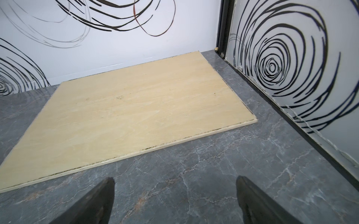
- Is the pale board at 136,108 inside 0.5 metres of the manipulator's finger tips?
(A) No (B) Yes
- (B) Yes
